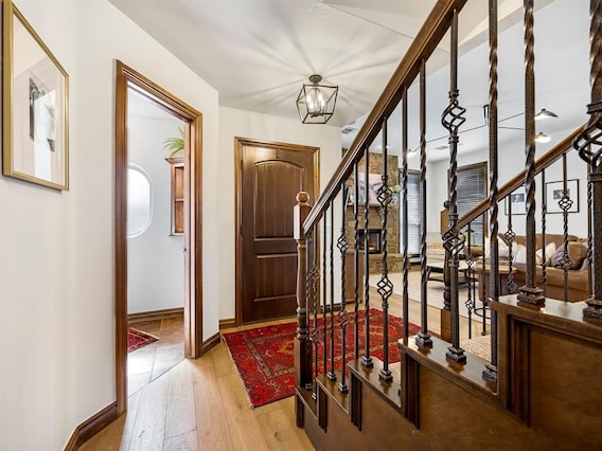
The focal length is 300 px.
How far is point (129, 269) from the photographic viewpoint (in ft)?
10.5

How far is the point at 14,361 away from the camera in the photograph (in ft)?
3.22

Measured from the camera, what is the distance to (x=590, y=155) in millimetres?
550

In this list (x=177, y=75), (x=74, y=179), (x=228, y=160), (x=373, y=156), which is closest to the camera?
(x=74, y=179)

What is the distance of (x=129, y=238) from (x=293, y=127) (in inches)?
87.6

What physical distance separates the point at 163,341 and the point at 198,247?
40.7 inches

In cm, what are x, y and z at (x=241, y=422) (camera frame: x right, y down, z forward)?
(-33, 107, 159)

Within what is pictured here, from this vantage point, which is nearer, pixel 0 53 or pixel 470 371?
pixel 470 371

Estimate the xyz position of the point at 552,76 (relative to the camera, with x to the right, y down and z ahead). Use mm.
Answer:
(2606, -1547, 3165)

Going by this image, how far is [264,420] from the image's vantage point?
162 centimetres

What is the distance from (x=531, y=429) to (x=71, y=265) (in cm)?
175

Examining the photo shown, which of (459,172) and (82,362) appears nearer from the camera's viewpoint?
(82,362)

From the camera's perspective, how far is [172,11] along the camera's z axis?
168 cm

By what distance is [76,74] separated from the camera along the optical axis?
1423mm

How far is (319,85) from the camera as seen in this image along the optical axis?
2.59 m

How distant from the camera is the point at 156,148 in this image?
3.34m

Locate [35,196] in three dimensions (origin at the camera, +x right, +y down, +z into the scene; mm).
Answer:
(-1038, -114, 1114)

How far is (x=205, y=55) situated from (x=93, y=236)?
1.49 metres

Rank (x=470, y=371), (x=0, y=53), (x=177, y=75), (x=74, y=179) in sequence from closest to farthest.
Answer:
1. (x=470, y=371)
2. (x=0, y=53)
3. (x=74, y=179)
4. (x=177, y=75)

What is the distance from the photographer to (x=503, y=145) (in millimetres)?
6071

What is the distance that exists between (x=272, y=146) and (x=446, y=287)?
86.6 inches

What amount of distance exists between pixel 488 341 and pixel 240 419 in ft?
4.30

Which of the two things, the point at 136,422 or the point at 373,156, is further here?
the point at 373,156
